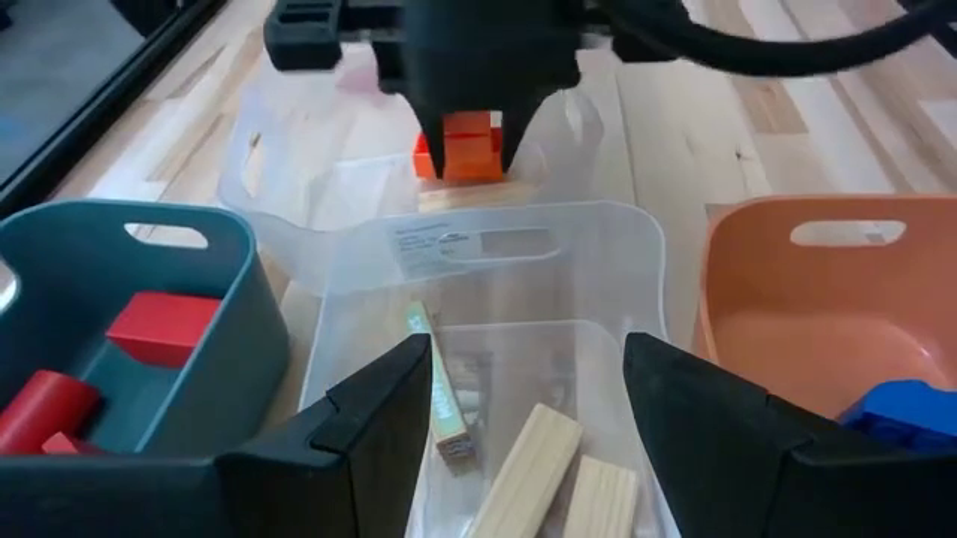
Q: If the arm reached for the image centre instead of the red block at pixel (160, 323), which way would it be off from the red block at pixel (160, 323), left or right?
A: right
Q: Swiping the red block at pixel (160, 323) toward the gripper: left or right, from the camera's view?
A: right
